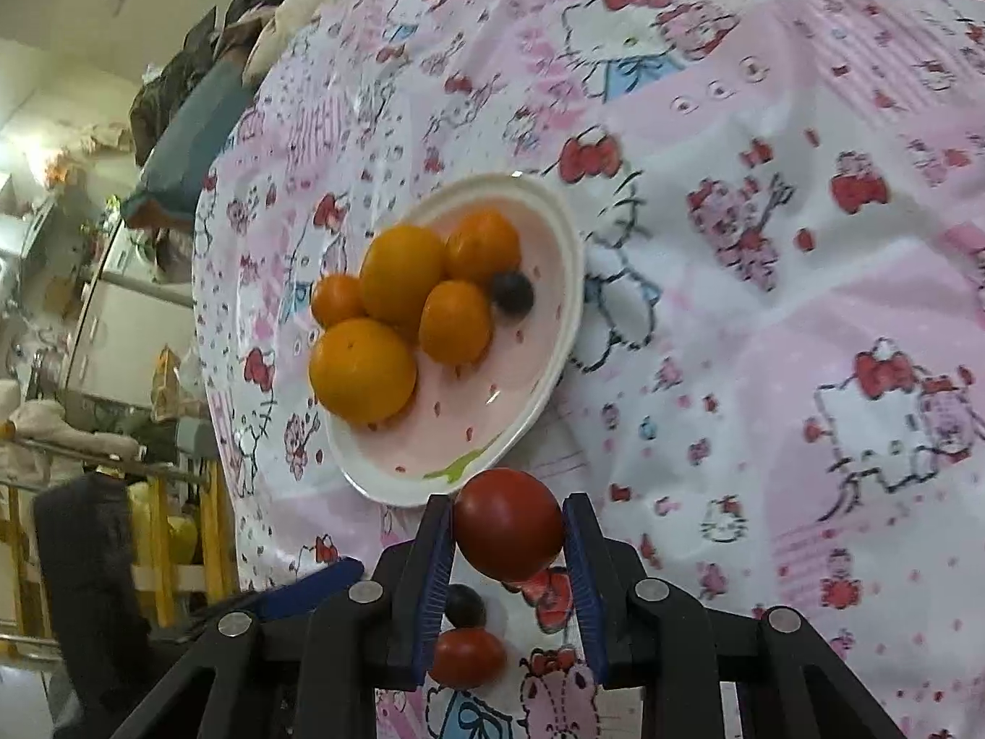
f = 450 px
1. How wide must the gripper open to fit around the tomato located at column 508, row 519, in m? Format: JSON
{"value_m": 0.031}
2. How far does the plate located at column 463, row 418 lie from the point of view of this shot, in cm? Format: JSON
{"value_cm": 23.7}
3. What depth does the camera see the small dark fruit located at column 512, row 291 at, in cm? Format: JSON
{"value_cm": 21.7}
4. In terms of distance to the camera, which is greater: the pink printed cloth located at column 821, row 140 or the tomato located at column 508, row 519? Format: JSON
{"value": "pink printed cloth"}
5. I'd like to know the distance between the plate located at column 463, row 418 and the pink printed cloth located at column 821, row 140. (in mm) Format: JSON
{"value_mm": 228}
